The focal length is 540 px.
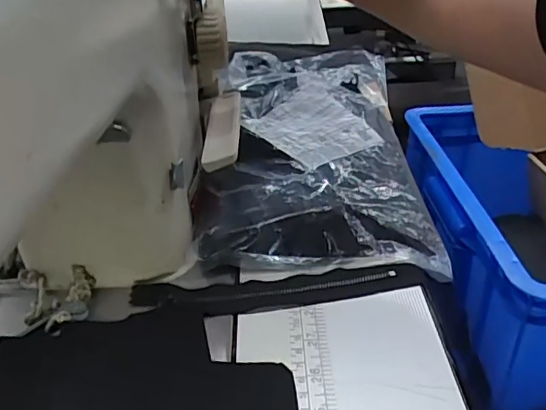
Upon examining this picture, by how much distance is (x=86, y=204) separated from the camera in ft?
1.071

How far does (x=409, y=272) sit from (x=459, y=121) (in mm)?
409

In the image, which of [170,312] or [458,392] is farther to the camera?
[170,312]

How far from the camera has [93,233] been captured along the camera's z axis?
0.337 metres

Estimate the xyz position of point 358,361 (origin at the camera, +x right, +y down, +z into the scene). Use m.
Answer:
(0.048, 0.088, 0.305)

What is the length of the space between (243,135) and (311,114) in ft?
0.217

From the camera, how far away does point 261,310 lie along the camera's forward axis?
339 mm

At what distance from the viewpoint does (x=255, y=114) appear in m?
0.477

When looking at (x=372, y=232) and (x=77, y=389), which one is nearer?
(x=77, y=389)

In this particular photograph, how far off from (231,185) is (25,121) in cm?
18.5

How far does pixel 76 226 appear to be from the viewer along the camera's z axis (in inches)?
13.15

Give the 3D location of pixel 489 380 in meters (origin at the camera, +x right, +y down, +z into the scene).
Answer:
(0.209, 0.169, 0.522)

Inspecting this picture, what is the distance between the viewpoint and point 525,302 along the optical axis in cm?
44.0

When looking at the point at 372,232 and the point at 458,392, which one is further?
the point at 372,232

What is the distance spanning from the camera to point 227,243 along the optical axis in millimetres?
363

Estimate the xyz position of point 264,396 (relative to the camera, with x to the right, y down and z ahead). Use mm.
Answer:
(-4, 101, 286)

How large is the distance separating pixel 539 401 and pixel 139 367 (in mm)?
406

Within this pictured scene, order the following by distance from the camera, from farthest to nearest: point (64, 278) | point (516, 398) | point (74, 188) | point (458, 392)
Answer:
point (516, 398) → point (64, 278) → point (74, 188) → point (458, 392)

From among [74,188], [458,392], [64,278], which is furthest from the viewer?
[64,278]

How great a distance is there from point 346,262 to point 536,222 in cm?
46.5

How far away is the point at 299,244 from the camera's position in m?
0.367

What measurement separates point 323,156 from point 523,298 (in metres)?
0.201

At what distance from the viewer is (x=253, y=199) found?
0.379 meters
